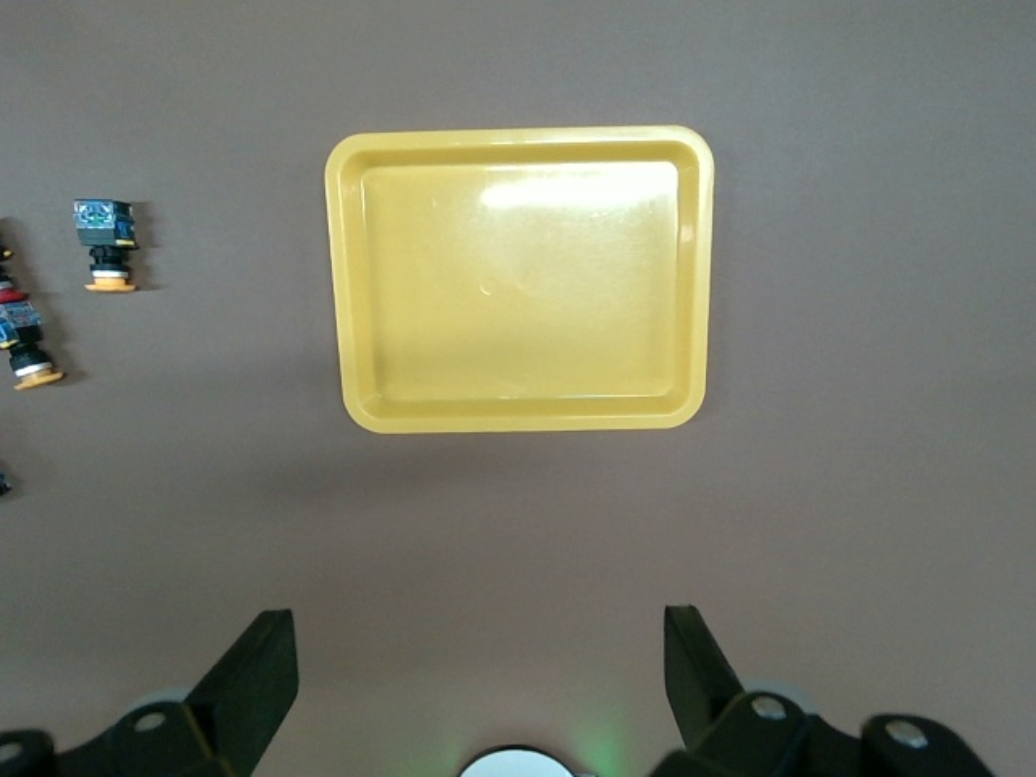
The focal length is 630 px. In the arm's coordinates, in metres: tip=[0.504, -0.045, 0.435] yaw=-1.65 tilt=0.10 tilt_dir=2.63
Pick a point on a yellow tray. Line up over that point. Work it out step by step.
Yellow tray: at (520, 267)
Where the gripper would land: (525, 357)
Gap right in the image ~ -0.004 m
Gap up in the image ~ 0.083 m
Image right, in the arm's axes = (cos(yaw), sin(yaw)) = (cos(-1.65), sin(-1.65)) = (-0.079, -0.997)
Image up, in the arm's axes = (-sin(yaw), cos(yaw)) = (0.997, -0.079)
Move = gap right * image right + gap up * image up = -0.004 * (-0.079, -0.997) + 0.083 * (0.997, -0.079) = (0.083, -0.003) m
Target = tip + move = (0.504, -0.045) + (0.083, -0.003) = (0.587, -0.048) m
Distance to move = sqrt(0.083**2 + (-0.003)**2) = 0.083 m
Lined up before moving (within 0.02 m)? 0.083 >= 0.02, so no
